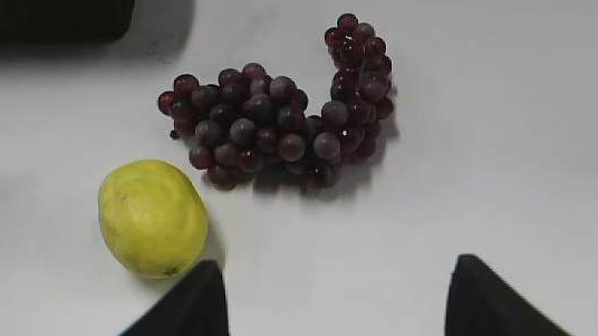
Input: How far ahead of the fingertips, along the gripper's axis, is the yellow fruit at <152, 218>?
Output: 185mm
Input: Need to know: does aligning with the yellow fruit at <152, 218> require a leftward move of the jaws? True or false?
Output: true
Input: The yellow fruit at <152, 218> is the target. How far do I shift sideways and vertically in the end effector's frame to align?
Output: 105mm to the left / 73mm down
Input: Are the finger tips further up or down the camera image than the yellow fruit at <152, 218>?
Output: down
